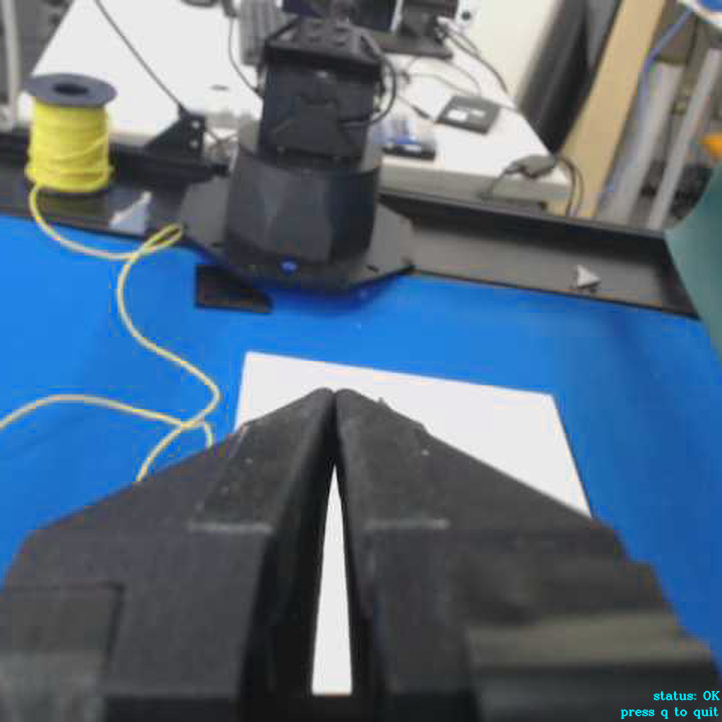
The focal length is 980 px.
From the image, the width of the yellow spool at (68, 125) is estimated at 6.8cm.
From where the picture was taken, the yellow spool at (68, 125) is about 83.6cm away.
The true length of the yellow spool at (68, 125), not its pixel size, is 10.8cm.
